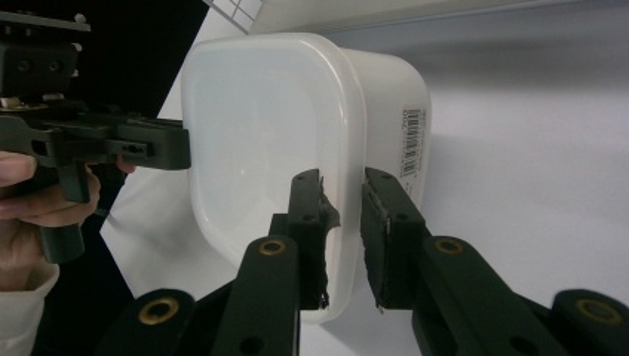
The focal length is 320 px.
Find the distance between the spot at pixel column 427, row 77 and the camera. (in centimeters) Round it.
20 cm

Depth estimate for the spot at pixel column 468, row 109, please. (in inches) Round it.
7 in

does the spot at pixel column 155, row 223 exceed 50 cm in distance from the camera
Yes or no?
no

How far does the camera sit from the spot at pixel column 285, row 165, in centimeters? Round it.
12 cm

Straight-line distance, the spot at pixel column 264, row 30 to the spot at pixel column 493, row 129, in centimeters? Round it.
25 cm

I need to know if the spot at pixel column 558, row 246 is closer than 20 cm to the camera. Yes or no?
yes

